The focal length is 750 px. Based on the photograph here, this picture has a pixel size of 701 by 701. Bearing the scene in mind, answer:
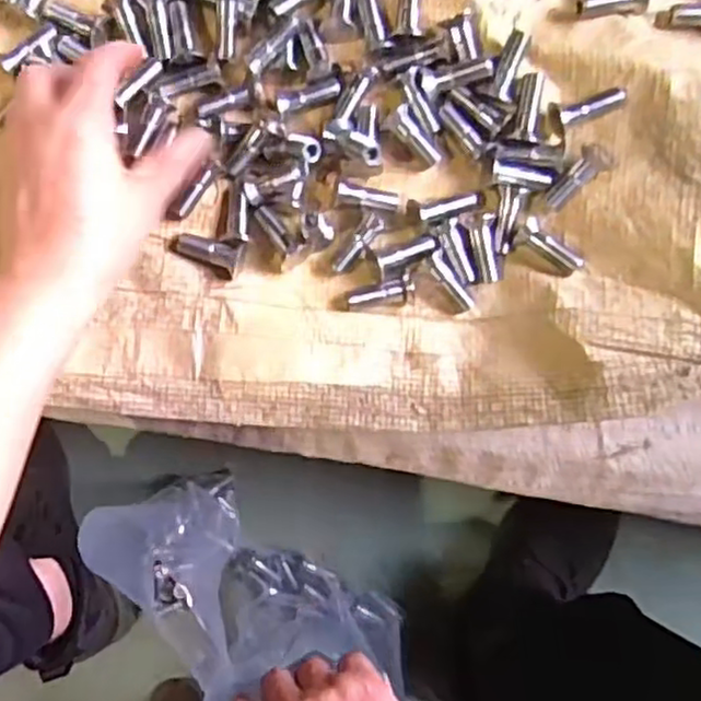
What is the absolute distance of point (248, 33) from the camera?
409 millimetres

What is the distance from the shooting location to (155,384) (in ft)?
1.245

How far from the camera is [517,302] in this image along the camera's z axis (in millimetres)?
407

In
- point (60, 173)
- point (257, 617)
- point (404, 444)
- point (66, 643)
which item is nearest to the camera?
point (60, 173)

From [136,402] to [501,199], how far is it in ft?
0.721

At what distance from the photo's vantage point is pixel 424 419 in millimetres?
392

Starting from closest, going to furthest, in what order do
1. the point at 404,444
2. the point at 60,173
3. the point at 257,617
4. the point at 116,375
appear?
the point at 60,173
the point at 116,375
the point at 404,444
the point at 257,617

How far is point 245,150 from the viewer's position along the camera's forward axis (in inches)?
15.62

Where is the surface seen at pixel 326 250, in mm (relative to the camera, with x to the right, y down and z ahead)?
(-15, -53, 407)

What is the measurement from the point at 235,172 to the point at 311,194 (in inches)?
1.67

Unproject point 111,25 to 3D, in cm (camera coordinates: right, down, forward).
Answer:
(-13.1, -17.6, 39.8)

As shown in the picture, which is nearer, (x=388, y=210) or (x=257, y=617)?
(x=388, y=210)

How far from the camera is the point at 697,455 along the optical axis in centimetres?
43.3

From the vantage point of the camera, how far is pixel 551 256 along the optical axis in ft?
1.321

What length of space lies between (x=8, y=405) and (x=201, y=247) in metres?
0.140

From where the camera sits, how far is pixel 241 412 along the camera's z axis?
38.5 cm

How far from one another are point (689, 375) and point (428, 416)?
12.2 centimetres

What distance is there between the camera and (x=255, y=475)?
2.242 feet

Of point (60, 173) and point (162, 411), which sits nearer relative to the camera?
point (60, 173)

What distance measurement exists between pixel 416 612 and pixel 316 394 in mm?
398

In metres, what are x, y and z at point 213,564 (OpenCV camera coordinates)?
(-0.122, 0.188, 0.650)

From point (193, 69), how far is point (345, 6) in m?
0.089

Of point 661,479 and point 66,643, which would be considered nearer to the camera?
point 661,479
